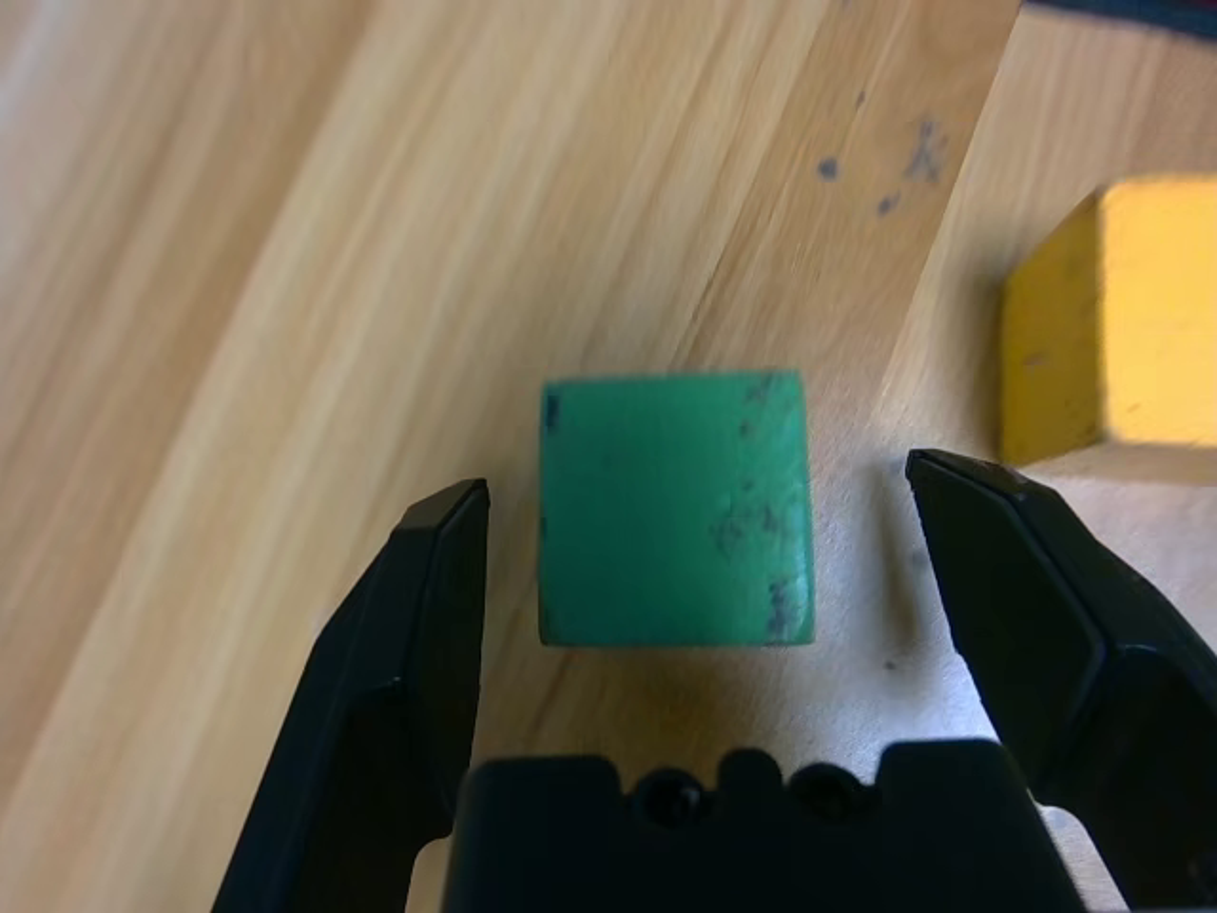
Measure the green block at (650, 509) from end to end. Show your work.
Physical span ≈ 3.6 cm
Opposite edges: (542, 511), (809, 507)
Span in pixels = √((809 - 542)² + (511 - 507)²) = 267 px
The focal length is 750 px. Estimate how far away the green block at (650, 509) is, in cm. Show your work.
Distance from the camera = focal length × physical span / span in pixels = 750 × 3.6 / 267 = 10.1 cm
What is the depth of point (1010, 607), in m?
0.094
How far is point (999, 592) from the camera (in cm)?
9.7
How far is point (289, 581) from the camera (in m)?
0.158
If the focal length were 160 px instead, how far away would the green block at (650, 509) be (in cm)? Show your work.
Distance from the camera = focal length × physical span / span in pixels = 160 × 3.6 / 267 = 2.2 cm
